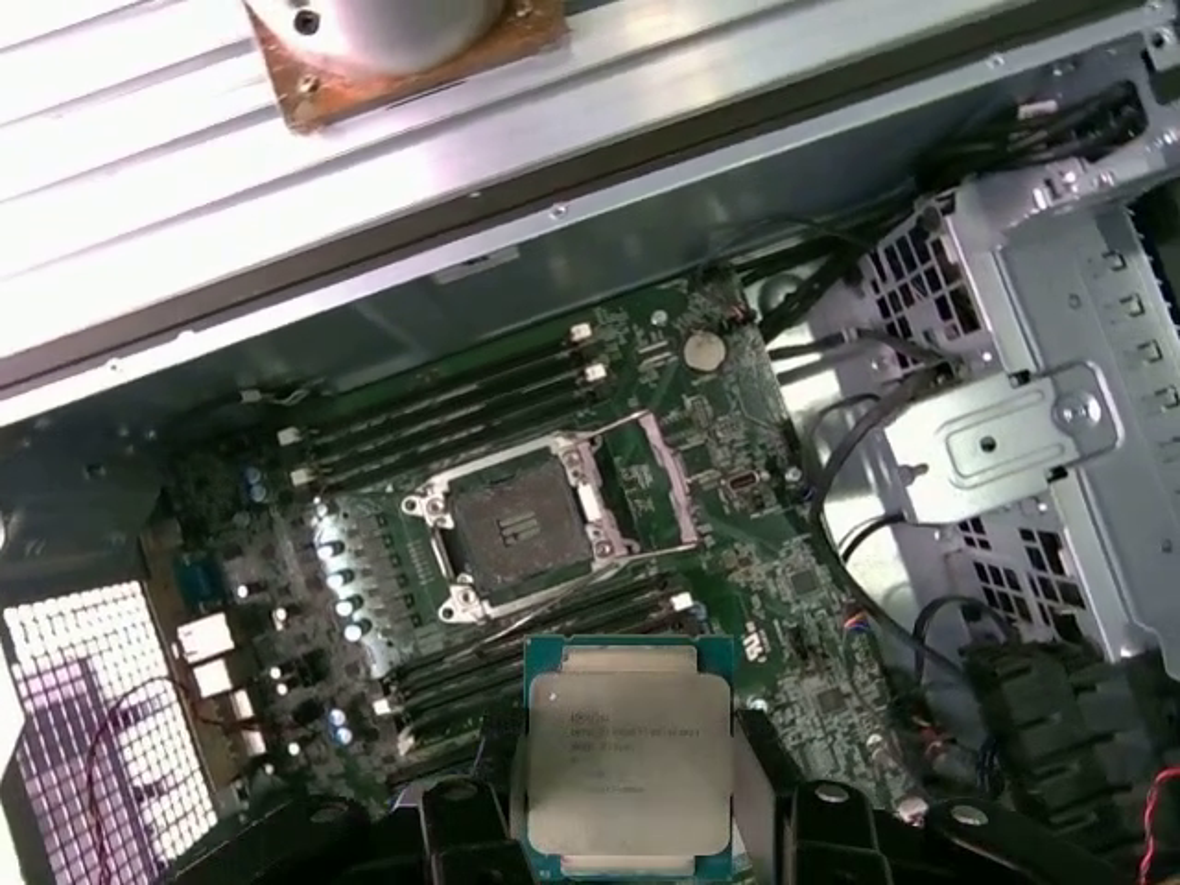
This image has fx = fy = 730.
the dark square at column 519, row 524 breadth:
5.9 centimetres.
